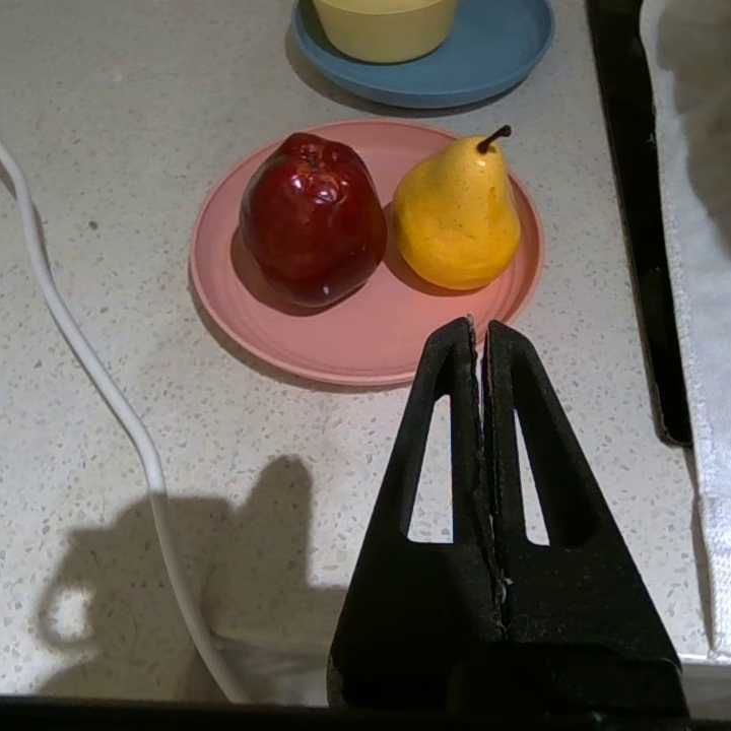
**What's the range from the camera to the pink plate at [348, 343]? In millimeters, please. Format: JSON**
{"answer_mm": 362}

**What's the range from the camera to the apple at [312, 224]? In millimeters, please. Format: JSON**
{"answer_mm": 319}

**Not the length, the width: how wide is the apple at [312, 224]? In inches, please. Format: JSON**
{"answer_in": 2.8}

